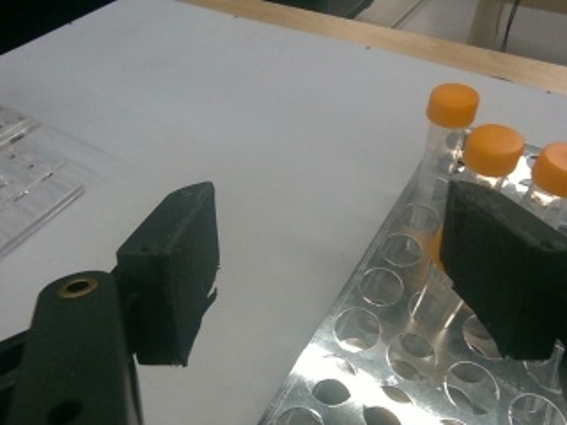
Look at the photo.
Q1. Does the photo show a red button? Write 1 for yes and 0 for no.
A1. 0

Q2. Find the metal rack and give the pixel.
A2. column 388, row 355

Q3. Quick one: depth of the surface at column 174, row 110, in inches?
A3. 15.6in

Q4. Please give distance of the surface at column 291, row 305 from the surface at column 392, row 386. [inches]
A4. 4.3in

